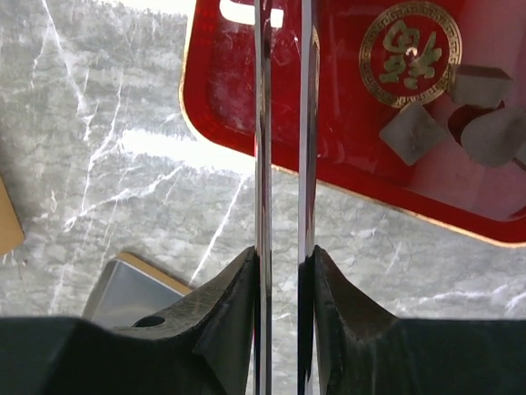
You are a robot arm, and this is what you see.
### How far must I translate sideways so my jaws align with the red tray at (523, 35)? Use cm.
right 12.3

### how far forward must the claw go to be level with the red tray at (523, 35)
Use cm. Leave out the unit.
10.9

